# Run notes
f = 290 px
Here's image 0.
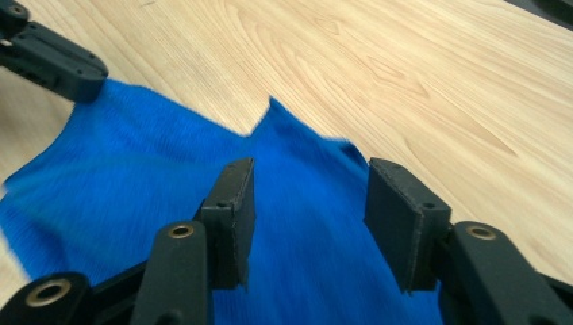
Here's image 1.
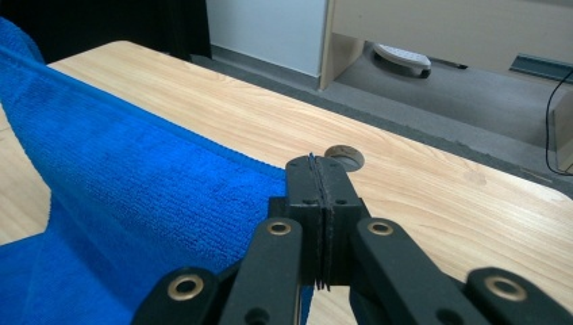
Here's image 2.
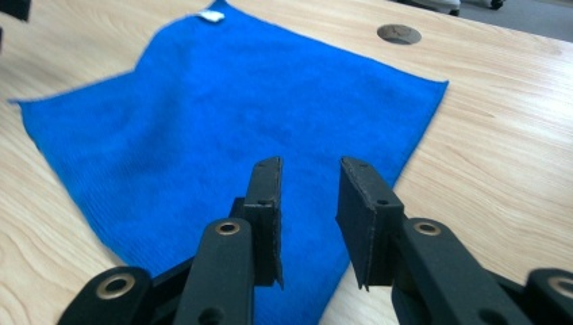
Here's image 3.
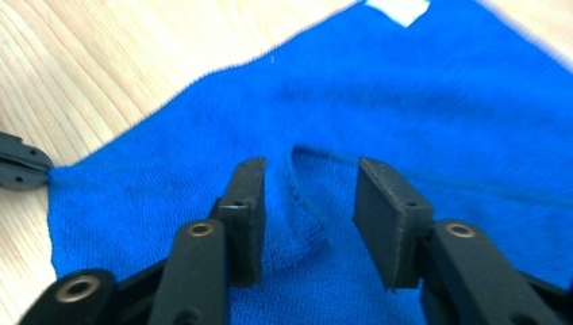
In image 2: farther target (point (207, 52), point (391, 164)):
Point (207, 52).
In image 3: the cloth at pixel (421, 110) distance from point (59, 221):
8.2 in.
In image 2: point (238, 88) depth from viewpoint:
10.4 in.
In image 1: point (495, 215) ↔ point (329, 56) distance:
54.5 in.
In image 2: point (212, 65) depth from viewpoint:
11.3 in.
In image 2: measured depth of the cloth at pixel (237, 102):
9.9 in.
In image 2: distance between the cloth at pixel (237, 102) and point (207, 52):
3.6 in.
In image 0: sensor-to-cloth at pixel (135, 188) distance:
6.7 in.
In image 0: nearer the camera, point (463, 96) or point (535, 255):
Point (535, 255).
